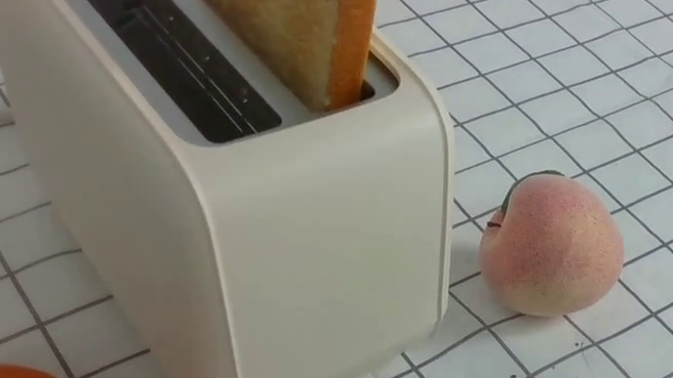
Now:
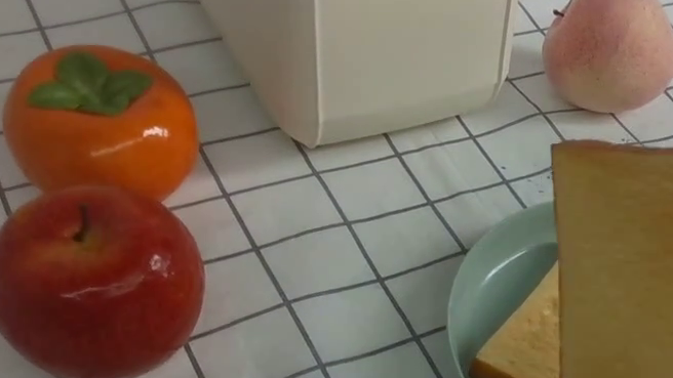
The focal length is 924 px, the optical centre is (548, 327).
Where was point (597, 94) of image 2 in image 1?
[545, 306]
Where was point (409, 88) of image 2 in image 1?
[343, 354]
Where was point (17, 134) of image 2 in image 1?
out of view
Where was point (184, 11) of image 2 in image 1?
[70, 266]
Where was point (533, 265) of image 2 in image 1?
out of view
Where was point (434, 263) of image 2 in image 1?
out of view
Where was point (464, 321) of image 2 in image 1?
out of view
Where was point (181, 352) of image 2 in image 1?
out of view
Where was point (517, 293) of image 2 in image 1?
out of view
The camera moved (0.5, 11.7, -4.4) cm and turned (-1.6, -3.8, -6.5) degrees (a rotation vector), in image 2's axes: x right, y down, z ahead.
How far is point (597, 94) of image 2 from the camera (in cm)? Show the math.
Match in image 1: (545, 306)
Lens distortion: small
Corrected for the turn = (545, 306) rotated by (1.6, 3.8, 6.5) degrees = (610, 283)
Disparity in y = 283 - 94 = 189 px
Pixels from centre = 283 - 327 = -44 px
Depth = (focal length * move down - pixels from centre * move ahead) / disparity = (924 * 11.7 - (-44) * (-4.4)) / 189 = (10810.8 - 193.6) / 189 = 10617.2 / 189 = 56.2 cm
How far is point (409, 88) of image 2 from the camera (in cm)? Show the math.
Match in image 1: (343, 354)
Lens distortion: small
Corrected for the turn = (343, 354) rotated by (1.6, 3.8, 6.5) degrees = (406, 308)
Disparity in y = 308 - 88 = 220 px
Pixels from centre = 308 - 327 = -19 px
Depth = (focal length * move down - pixels from centre * move ahead) / disparity = (924 * 11.7 - (-19) * (-4.4)) / 220 = (10810.8 - 83.6) / 220 = 10727.2 / 220 = 48.8 cm
